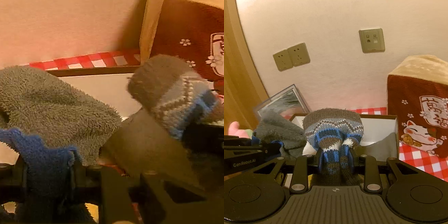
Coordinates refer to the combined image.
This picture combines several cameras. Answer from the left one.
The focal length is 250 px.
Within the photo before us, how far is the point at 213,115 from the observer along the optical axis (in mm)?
166

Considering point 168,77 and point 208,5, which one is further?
point 208,5

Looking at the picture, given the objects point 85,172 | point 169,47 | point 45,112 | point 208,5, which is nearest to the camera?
point 85,172

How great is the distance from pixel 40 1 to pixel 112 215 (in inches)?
18.28

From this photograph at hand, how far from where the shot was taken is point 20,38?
48.0cm

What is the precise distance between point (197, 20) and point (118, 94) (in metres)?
0.17

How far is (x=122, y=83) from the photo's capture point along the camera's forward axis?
1.291 ft

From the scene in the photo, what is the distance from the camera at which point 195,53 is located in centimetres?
39.1

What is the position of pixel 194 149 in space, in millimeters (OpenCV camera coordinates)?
(59, 27, 173)

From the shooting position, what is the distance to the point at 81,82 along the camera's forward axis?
1.213 feet

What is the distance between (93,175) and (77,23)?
465 millimetres

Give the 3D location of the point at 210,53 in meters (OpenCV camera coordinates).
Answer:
(0.166, -0.090, 0.385)

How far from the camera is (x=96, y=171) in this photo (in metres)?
0.11

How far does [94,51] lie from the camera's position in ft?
1.92

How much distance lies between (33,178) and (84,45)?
1.588 feet

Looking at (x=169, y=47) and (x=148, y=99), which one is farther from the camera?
(x=169, y=47)

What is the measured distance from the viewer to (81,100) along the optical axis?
14.4 cm

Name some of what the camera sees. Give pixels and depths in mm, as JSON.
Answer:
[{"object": "knitted sock", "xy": [176, 95], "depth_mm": 170}, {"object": "blue cuff", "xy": [47, 164], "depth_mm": 116}]
